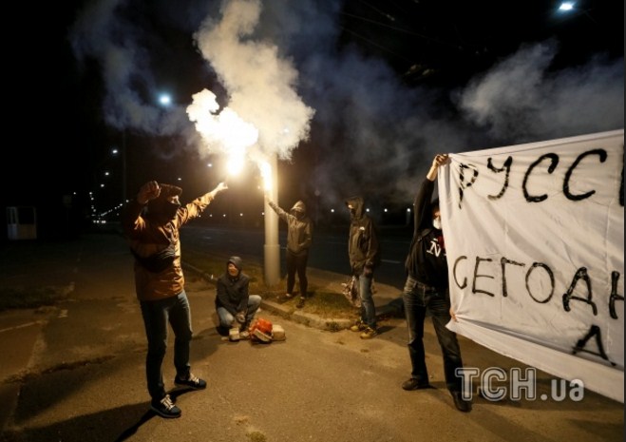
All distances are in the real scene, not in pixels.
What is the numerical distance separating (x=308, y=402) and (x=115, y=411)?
186 centimetres

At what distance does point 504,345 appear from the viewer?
289 cm

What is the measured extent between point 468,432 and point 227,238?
2433 cm

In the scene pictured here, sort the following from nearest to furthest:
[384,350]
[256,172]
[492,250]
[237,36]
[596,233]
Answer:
1. [596,233]
2. [492,250]
3. [384,350]
4. [237,36]
5. [256,172]

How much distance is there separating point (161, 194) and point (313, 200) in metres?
36.0

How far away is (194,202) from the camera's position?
13.9 feet

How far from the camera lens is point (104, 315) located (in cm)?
677

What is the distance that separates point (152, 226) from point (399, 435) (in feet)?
9.44

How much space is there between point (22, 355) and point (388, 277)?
7.86m

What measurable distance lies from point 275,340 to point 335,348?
89 cm

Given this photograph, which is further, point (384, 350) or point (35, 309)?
point (35, 309)

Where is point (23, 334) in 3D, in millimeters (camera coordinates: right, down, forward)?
(-4555, 1777, 5711)

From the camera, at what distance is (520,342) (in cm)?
279

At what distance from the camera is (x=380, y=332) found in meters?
5.60

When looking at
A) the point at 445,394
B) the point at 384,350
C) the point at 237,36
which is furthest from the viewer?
the point at 237,36

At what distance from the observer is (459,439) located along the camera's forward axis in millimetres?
3020

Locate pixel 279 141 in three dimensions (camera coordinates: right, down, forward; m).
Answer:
(-0.68, -1.64, 7.48)

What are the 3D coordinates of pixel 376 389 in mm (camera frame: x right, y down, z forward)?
(675, 1784, 3854)

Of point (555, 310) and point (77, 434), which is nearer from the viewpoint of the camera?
point (555, 310)

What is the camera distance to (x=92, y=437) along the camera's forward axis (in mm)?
3094

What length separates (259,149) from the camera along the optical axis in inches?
302

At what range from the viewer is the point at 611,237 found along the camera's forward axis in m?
2.28

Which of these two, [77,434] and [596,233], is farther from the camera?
[77,434]
